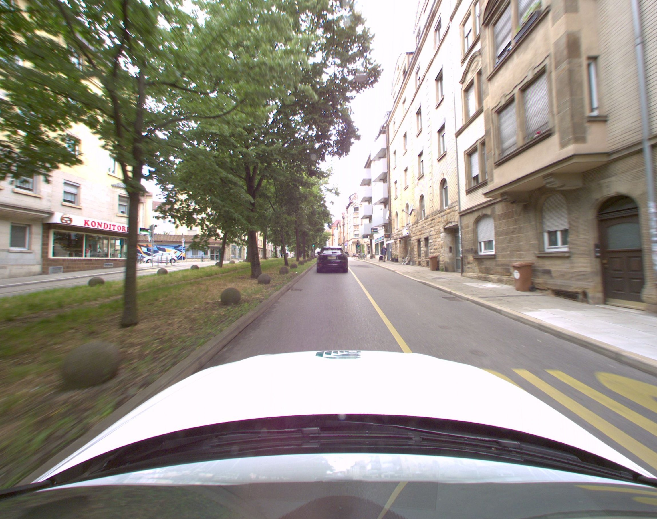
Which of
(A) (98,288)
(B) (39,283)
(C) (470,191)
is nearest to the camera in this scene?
(A) (98,288)

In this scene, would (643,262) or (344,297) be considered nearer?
(643,262)

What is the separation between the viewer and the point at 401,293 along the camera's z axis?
9.59 metres

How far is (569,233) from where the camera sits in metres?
7.42

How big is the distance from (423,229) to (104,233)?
24.9 m

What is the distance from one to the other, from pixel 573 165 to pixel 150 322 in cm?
1000

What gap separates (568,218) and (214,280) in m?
12.1

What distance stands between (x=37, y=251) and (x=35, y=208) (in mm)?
2722

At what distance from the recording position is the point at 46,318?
608 centimetres

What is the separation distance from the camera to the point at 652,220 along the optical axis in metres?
5.38

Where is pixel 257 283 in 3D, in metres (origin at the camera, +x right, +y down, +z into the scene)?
(-2.69, 0.88, 10.82)

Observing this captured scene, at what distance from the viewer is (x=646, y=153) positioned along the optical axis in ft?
17.6

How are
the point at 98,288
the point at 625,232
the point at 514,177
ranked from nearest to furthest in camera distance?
the point at 625,232 → the point at 514,177 → the point at 98,288

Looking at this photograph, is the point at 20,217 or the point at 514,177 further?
the point at 20,217

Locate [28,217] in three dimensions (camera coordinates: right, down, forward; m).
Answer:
(-17.85, -2.49, 16.90)

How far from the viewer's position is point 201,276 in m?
13.7

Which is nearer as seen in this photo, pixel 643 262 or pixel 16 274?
pixel 643 262

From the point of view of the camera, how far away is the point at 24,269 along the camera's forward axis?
55.7 feet

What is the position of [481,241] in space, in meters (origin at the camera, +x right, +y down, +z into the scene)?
(6.92, -0.81, 12.28)

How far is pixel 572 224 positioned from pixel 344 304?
6532 mm

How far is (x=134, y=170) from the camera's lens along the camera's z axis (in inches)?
202

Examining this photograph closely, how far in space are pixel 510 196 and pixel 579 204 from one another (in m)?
2.04

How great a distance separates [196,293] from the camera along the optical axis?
831 centimetres
